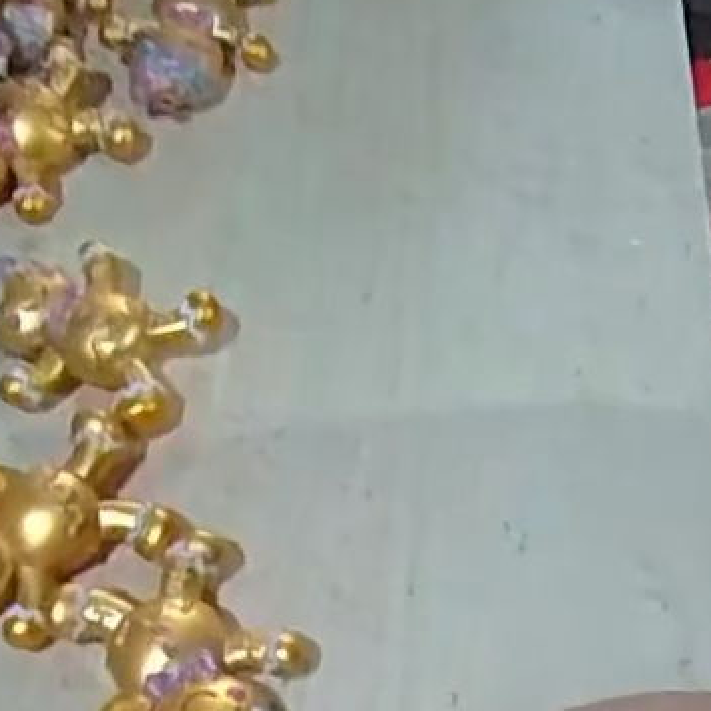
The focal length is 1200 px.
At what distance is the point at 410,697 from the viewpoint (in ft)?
1.47

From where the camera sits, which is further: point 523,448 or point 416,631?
point 523,448

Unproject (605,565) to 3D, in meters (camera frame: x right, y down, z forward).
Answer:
(0.101, 0.085, 0.473)

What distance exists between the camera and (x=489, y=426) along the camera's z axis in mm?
524

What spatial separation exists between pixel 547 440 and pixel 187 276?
188 millimetres

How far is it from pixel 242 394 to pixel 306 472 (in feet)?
0.17

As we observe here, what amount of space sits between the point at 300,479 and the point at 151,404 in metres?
0.07

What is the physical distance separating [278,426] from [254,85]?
0.20 meters

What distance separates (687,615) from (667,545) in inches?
1.29

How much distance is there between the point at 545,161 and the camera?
61.7 cm

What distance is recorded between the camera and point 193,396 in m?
0.54

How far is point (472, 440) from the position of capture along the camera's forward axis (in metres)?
0.52

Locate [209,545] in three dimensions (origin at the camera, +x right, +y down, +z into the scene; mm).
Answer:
(-58, 76, 477)

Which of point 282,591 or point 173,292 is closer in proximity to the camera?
point 282,591

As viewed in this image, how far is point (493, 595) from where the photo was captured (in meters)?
0.47

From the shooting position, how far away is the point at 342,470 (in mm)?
511

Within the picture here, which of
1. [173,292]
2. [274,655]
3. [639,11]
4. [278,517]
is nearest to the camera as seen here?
[274,655]

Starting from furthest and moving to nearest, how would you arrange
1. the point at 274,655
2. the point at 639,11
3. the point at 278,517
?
the point at 639,11 → the point at 278,517 → the point at 274,655

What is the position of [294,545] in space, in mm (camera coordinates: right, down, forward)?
(-25, 79, 493)

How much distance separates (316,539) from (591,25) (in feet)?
1.09

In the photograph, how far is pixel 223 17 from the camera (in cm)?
64.7

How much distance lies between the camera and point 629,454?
506 millimetres
